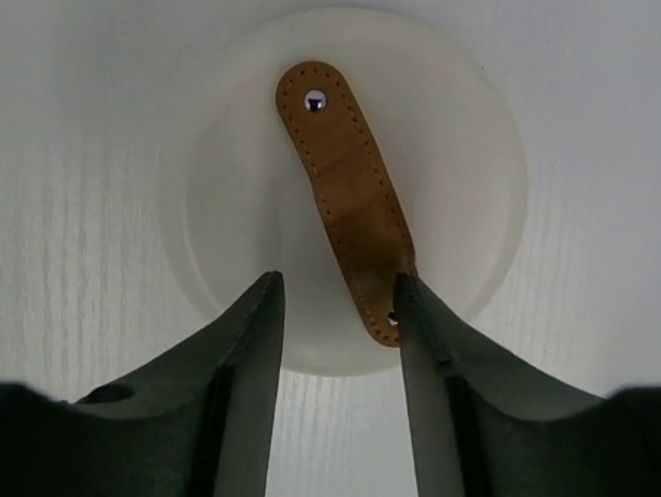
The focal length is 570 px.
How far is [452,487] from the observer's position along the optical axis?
0.273ft

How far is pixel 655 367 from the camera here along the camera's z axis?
0.676 ft

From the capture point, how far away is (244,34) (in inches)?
6.35

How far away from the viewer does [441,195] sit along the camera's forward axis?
173 mm

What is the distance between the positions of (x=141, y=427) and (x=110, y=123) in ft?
0.45

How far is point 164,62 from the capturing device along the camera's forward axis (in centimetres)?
16.1

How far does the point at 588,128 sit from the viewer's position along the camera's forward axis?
179mm

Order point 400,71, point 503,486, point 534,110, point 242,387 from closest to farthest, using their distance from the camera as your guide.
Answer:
point 503,486 → point 242,387 → point 400,71 → point 534,110

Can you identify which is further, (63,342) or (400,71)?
(63,342)

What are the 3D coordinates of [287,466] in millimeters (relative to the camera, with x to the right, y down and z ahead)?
(-14, 74, 200)

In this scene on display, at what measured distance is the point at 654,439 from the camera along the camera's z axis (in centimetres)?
3.6

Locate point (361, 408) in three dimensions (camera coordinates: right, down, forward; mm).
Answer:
(11, 54, 197)

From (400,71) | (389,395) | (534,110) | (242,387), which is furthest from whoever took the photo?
(389,395)

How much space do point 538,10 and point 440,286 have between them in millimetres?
91

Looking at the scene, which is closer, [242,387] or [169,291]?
[242,387]

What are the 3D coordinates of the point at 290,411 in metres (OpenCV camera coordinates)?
(-0.013, 0.054, 0.194)

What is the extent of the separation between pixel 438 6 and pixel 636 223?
0.327 ft

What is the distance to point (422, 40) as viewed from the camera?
155 millimetres

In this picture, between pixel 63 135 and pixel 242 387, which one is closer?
pixel 242 387

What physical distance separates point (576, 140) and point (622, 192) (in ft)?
0.08

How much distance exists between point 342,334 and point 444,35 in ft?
0.32

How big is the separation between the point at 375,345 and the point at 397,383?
0.02m

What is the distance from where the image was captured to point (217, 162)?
165 millimetres
